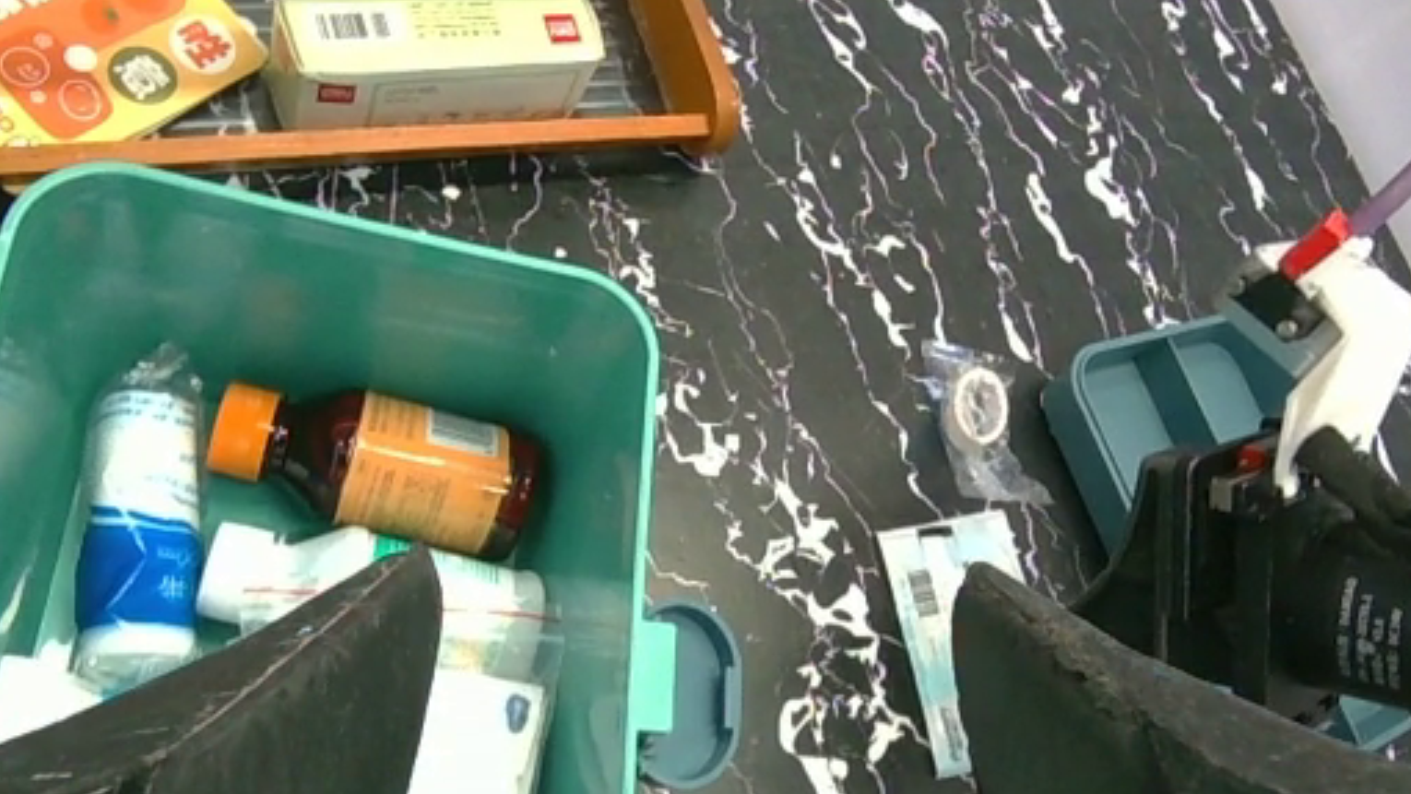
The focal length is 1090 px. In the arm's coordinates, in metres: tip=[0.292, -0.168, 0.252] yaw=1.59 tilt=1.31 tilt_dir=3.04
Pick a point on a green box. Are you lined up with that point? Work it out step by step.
Green box: at (109, 264)
Spot straight below the gripper: (445, 747)
Offset right in the picture ≈ -0.102 m
Offset up in the picture ≈ 0.114 m
Picture right, in the arm's axes = (cos(yaw), sin(yaw)) = (cos(1.59), sin(1.59)) = (-0.019, 1.000)
Picture up, in the arm's axes = (-sin(yaw), cos(yaw)) = (-1.000, -0.019)
Move = offset right × picture right + offset up × picture up = -0.102 × (-0.019, 1.000) + 0.114 × (-1.000, -0.019) = (-0.112, -0.104) m
Target = tip + move = (0.292, -0.168) + (-0.112, -0.104) = (0.180, -0.272) m
Distance to move = √((-0.112)² + (-0.104)²) = 0.153 m
Lined up (within 0.02 m)? 0.153 ≥ 0.02, so no
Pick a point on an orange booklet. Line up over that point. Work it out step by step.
Orange booklet: at (73, 29)
Spot straight below the gripper: (445, 747)
Offset right in the picture ≈ -0.142 m
Offset up in the picture ≈ 0.239 m
Picture right, in the arm's axes = (cos(yaw), sin(yaw)) = (cos(1.59), sin(1.59)) = (-0.019, 1.000)
Picture up, in the arm's axes = (-sin(yaw), cos(yaw)) = (-1.000, -0.019)
Move = offset right × picture right + offset up × picture up = -0.142 × (-0.019, 1.000) + 0.239 × (-1.000, -0.019) = (-0.236, -0.147) m
Target = tip + move = (0.292, -0.168) + (-0.236, -0.147) = (0.056, -0.315) m
Distance to move = √((-0.236)² + (-0.147)²) = 0.278 m
Lined up before moving (within 0.02 m)? 0.278 ≥ 0.02, so no
